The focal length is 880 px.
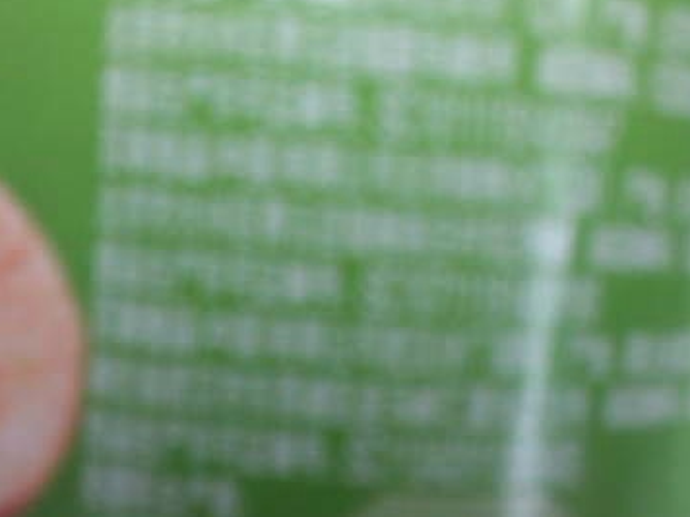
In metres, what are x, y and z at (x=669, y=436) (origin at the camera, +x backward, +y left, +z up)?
(-0.043, -0.016, -0.009)

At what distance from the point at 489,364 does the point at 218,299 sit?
0.038 ft

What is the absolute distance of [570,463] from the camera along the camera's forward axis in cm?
3.9

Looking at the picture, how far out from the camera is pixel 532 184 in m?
0.037

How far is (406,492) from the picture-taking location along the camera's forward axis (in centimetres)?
3.6

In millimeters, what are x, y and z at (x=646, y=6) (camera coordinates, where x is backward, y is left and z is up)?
(-38, -13, 11)

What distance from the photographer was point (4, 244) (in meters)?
0.037

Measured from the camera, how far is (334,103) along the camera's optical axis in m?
0.035

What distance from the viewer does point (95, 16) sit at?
35mm

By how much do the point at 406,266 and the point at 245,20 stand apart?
12 millimetres

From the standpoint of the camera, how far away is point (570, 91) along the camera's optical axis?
0.037 metres

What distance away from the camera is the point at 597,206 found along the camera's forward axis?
38 mm

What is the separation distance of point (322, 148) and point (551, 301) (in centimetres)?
1.2

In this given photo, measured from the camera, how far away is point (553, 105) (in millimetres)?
37

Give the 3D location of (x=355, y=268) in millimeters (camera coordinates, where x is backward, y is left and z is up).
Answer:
(-35, 0, 0)
